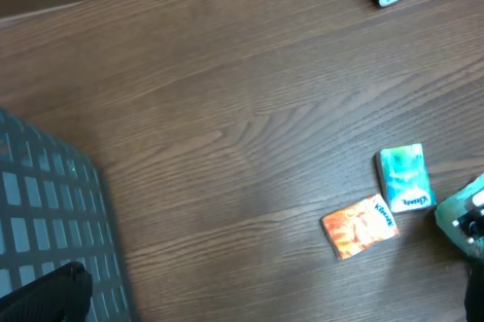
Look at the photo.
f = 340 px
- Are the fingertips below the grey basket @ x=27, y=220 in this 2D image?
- yes
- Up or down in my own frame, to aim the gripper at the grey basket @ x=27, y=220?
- down
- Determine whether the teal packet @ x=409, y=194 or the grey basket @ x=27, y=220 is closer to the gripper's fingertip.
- the grey basket
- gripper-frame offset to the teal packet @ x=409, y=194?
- 16.0 cm to the right, then 12.5 cm down, then 25.2 cm forward
